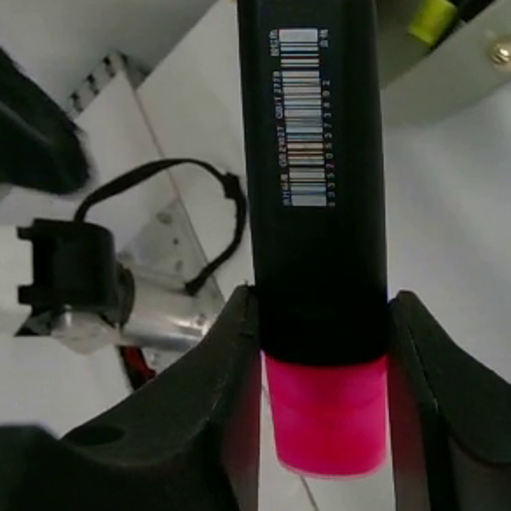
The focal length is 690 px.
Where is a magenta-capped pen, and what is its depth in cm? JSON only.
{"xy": [307, 37], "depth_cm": 11.8}
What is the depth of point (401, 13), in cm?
52.2
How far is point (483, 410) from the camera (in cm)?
8.2
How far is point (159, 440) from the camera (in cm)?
7.1
